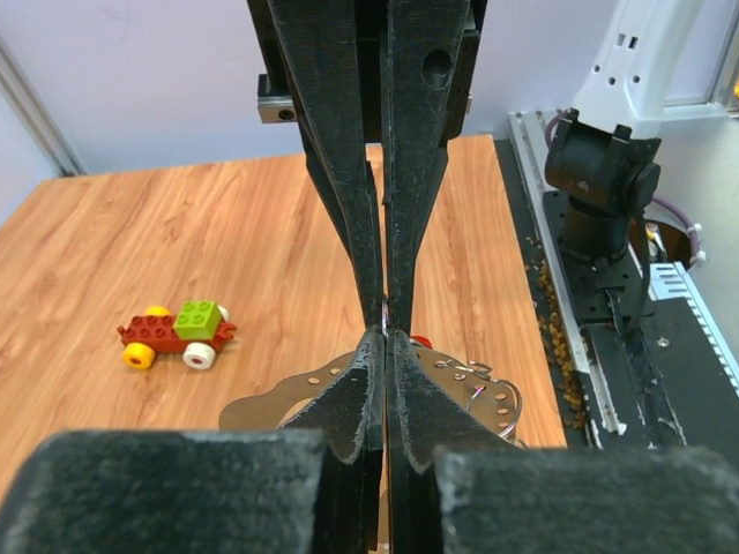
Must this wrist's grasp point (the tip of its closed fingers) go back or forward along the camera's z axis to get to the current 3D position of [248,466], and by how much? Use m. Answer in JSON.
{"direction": "back", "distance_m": 0.116}

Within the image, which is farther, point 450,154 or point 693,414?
point 450,154

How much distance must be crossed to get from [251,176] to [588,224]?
0.467 m

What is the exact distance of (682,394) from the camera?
385mm

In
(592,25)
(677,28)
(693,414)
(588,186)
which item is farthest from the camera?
(592,25)

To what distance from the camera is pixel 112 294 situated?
0.583 meters

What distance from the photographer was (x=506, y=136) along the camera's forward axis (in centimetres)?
76.8

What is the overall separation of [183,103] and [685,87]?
73.4 centimetres

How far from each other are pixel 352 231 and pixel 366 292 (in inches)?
0.75

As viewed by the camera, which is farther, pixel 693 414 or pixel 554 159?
pixel 554 159

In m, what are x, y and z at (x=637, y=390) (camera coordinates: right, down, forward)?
(0.220, 0.093, 0.397)

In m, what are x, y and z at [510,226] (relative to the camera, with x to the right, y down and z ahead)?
(0.162, -0.057, 0.565)

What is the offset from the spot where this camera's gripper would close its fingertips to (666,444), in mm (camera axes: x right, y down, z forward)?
(218, 107, 212)

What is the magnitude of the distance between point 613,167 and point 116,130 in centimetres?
74.6

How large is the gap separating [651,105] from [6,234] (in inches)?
31.47

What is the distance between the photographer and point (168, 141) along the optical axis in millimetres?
819

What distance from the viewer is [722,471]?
0.032 meters

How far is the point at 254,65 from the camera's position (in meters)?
0.726

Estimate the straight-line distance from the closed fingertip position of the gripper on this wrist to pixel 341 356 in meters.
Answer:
0.329

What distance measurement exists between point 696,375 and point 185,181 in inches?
26.61

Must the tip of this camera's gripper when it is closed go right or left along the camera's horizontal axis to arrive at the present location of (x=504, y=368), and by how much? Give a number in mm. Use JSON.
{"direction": "right", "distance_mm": 113}

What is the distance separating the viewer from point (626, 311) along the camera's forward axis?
1.458ft

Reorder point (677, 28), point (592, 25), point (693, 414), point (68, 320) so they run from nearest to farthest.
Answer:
1. point (677, 28)
2. point (693, 414)
3. point (68, 320)
4. point (592, 25)

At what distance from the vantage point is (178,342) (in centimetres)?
47.9

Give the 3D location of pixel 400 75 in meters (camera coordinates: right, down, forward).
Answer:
(0.008, -0.052, 0.130)

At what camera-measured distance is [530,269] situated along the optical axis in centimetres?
53.2

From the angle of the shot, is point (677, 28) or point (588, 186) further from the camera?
point (588, 186)
